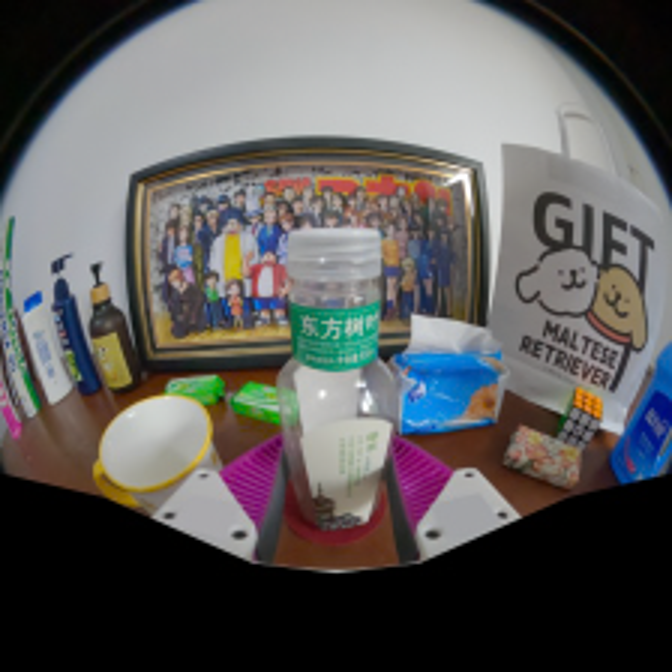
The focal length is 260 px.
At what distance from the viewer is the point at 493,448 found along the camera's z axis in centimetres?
23.0

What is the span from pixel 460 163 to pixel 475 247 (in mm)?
147

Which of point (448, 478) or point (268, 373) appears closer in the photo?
point (448, 478)

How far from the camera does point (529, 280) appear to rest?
0.853 ft

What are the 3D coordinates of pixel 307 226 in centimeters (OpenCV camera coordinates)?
(-4.3, -15.3, 34.8)

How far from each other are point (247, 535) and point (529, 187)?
0.399 meters

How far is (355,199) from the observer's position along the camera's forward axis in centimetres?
34.9

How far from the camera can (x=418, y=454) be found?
0.114 meters

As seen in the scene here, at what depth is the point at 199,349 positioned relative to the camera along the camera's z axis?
364 mm

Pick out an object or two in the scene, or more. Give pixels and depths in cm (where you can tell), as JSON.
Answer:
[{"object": "blue packet", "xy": [454, 385], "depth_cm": 25.2}, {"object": "white bag", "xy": [580, 277]}, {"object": "wooden table", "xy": [76, 466]}, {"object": "framed group photograph", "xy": [271, 247], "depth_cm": 34.8}, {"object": "clear plastic bottle", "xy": [337, 376]}]

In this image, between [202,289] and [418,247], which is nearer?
[202,289]

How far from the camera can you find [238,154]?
0.949 ft

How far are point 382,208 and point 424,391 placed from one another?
268 mm

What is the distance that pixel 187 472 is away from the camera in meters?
0.118

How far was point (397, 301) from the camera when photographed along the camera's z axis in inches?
15.59

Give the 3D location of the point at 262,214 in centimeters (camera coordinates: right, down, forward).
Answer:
(-10.8, -17.2, 33.7)

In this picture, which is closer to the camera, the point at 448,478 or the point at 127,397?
the point at 448,478

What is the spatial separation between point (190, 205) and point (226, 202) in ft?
0.202
